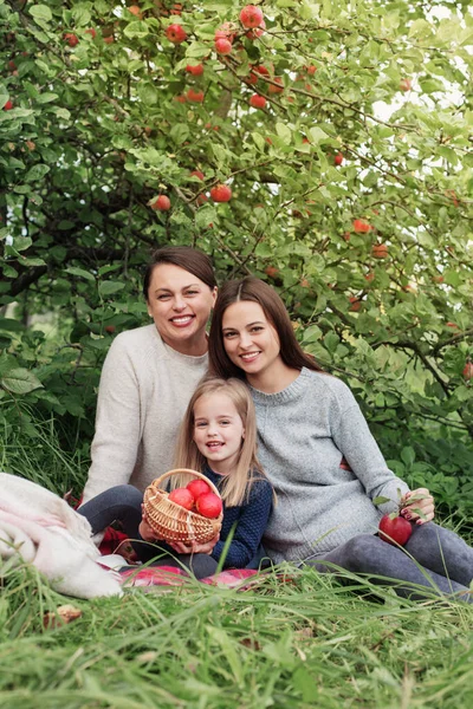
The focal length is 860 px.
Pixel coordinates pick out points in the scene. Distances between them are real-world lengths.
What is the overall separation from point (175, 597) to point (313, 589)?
538mm

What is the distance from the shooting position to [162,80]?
145 inches

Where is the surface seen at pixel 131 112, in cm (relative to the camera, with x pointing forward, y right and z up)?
(343, -42, 97)

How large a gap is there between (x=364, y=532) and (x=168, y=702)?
1.36m

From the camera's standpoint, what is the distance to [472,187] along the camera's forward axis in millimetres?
3121

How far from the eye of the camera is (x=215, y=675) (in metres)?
1.62

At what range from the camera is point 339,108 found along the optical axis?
3.36 meters

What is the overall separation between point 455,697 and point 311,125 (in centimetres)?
236

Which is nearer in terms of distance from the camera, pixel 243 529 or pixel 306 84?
pixel 243 529

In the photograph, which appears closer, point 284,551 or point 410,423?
point 284,551

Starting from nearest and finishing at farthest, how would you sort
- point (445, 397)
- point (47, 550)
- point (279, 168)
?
point (47, 550)
point (279, 168)
point (445, 397)

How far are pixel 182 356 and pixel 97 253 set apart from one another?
1.43 m

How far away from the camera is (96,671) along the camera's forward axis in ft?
4.96

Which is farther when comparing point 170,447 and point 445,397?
point 445,397

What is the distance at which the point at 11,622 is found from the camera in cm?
178

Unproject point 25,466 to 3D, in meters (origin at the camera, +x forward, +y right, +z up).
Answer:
(3.13, -0.77, -0.41)

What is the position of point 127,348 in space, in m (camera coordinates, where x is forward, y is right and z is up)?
(2.88, -0.37, 0.02)

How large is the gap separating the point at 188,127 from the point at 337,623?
7.26ft

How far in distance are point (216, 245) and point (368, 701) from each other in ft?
7.09

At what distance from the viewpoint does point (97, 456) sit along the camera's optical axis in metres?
2.76

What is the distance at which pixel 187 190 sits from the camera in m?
3.27

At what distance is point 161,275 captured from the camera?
286 centimetres

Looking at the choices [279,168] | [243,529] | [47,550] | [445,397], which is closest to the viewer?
[47,550]
